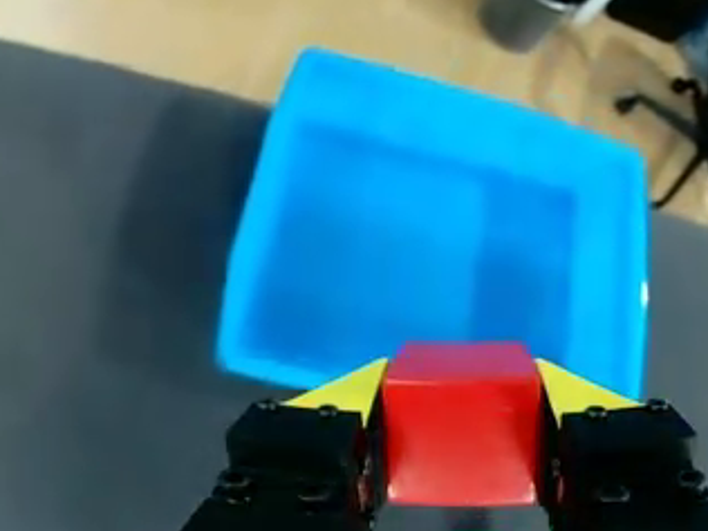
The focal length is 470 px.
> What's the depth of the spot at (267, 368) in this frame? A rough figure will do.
Roughly 0.21 m from the viewpoint.
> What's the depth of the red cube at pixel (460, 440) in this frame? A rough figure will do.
Roughly 0.11 m from the viewpoint.
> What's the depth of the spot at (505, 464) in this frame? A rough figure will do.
Roughly 0.11 m from the viewpoint.
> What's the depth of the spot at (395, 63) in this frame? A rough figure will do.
Roughly 1.16 m from the viewpoint.
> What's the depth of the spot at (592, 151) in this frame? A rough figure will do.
Roughly 0.26 m from the viewpoint.
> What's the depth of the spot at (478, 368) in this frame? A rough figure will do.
Roughly 0.12 m from the viewpoint.
